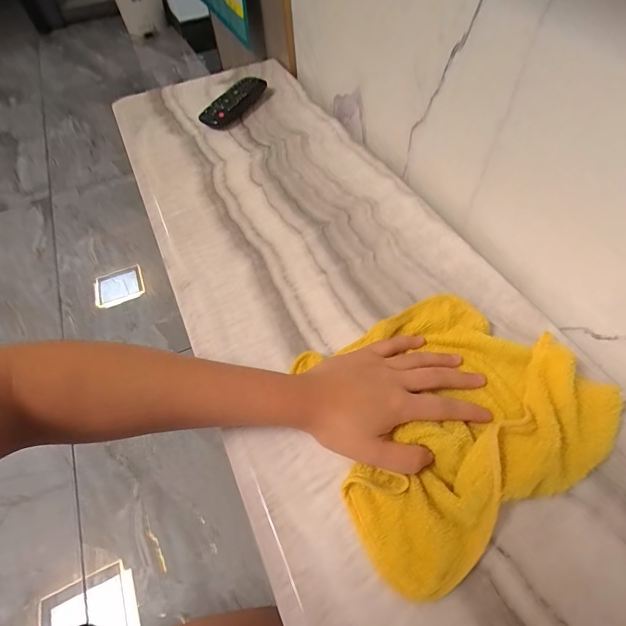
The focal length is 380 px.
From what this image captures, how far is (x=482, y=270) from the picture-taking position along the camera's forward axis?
40.1 centimetres

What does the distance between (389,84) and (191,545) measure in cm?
78.4

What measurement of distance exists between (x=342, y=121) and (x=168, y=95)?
0.326m

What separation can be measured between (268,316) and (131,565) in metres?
0.572

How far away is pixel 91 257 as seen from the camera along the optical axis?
1.146m

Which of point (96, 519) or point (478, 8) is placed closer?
point (478, 8)

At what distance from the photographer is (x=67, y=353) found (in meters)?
0.254

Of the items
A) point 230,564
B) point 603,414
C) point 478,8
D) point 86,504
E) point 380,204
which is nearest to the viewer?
point 603,414

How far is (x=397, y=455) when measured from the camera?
274 millimetres

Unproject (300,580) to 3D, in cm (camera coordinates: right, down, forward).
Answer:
(-0.8, 17.7, 25.4)

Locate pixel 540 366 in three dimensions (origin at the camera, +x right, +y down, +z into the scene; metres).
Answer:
(0.184, 0.043, 0.310)

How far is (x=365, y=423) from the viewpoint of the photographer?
27.7 cm

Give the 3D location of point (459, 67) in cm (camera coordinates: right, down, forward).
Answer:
(14.3, -23.9, 37.3)

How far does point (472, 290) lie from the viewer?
0.389 m

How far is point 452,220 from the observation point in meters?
0.446

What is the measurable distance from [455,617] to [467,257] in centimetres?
31.4

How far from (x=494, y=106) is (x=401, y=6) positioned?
17.4 cm

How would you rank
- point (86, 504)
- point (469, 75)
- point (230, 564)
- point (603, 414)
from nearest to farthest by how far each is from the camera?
1. point (603, 414)
2. point (469, 75)
3. point (230, 564)
4. point (86, 504)

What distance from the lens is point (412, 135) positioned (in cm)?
47.5

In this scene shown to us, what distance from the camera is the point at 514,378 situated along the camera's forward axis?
32.8 cm

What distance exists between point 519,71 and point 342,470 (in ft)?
1.147

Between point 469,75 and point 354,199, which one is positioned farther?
point 354,199

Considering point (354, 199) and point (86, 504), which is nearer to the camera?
point (354, 199)
